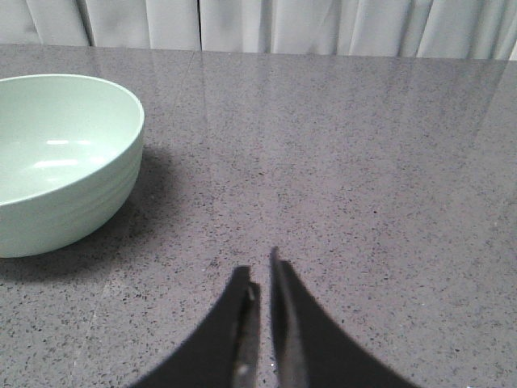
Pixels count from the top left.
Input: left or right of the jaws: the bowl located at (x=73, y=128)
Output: The answer is left.
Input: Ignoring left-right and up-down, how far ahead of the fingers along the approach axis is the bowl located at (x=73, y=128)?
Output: Around 30.9 centimetres forward.
